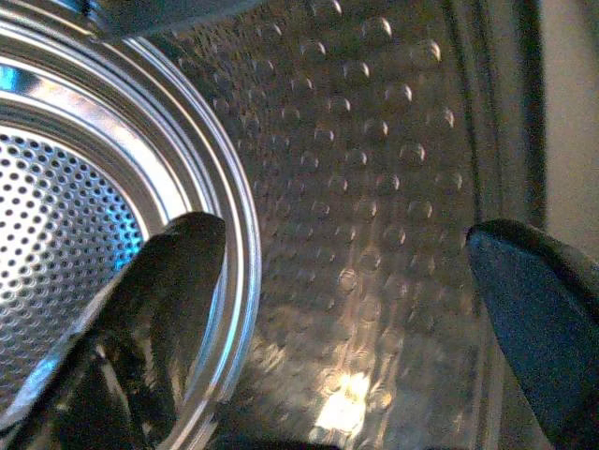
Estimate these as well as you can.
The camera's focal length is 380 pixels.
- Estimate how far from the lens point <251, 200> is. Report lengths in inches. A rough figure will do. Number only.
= 19
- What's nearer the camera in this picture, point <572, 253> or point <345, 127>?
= point <572, 253>
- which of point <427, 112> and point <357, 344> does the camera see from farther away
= point <357, 344>
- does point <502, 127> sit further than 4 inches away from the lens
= Yes.
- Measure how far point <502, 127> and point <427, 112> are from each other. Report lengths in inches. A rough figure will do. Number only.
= 2
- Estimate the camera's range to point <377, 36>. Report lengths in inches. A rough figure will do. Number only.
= 11
